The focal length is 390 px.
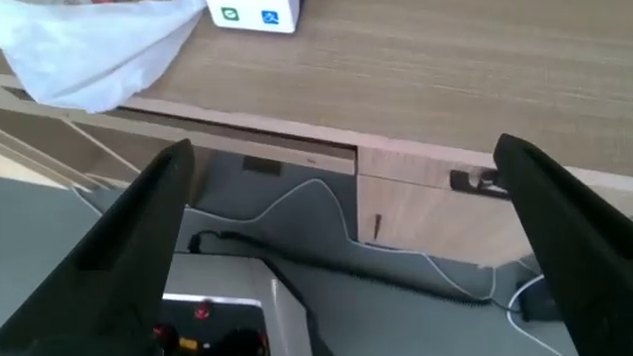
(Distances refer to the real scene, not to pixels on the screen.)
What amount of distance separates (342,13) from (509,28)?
183mm

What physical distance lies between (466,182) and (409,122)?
4.78 inches

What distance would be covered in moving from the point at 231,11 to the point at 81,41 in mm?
153

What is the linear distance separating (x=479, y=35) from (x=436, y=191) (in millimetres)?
219

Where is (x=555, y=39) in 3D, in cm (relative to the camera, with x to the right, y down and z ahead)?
(25.4, -14.7, 40.3)

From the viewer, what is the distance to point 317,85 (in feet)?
1.331

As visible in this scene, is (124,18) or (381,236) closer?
(124,18)

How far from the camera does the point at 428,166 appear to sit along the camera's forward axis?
46.3 centimetres

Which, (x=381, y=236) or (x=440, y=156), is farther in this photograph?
(x=381, y=236)

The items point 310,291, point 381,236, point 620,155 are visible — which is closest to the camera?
point 620,155

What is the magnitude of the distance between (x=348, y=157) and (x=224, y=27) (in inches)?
8.49

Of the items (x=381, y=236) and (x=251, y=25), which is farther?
(x=381, y=236)

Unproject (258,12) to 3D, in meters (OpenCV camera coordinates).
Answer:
(-0.062, -0.178, 0.405)

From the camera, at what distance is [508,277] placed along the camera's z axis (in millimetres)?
1052

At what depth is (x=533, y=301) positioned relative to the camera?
3.301 feet

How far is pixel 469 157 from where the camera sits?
379 mm

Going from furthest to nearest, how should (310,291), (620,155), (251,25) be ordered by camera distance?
1. (310,291)
2. (251,25)
3. (620,155)

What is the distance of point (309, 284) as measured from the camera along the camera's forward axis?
1.072 meters

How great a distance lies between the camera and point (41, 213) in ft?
3.856

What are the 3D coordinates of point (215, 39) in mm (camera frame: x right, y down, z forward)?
(-117, -160, 436)

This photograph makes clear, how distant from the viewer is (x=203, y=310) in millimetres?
828

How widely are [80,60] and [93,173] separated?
0.829 metres

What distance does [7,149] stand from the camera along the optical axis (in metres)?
0.894
